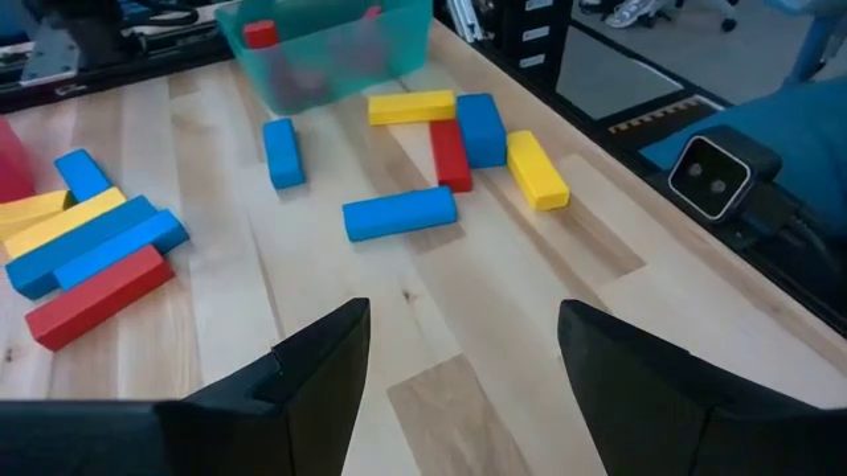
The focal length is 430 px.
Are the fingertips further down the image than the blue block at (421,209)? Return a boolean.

true

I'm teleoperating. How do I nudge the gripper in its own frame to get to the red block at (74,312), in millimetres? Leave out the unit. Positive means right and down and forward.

(-216, 68, 121)

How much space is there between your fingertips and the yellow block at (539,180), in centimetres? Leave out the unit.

21.2

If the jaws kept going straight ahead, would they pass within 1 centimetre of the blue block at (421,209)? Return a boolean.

false

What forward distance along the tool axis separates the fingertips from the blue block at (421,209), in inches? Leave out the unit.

7.2

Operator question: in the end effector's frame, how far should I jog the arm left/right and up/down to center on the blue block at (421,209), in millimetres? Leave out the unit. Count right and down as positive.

(-15, 23)

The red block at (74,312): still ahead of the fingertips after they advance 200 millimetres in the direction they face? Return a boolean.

false

